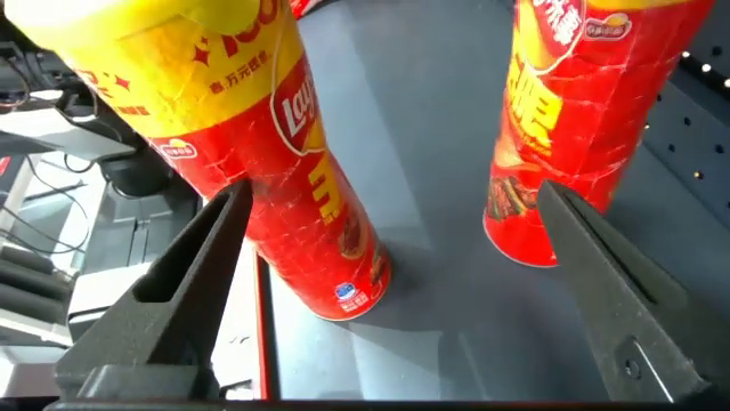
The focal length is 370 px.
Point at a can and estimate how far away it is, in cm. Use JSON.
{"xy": [194, 64], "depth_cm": 9.6}
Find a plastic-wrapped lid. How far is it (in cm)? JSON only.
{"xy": [70, 23], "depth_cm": 8.5}
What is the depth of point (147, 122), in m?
0.109
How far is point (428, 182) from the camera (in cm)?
28.7
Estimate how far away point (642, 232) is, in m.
0.226
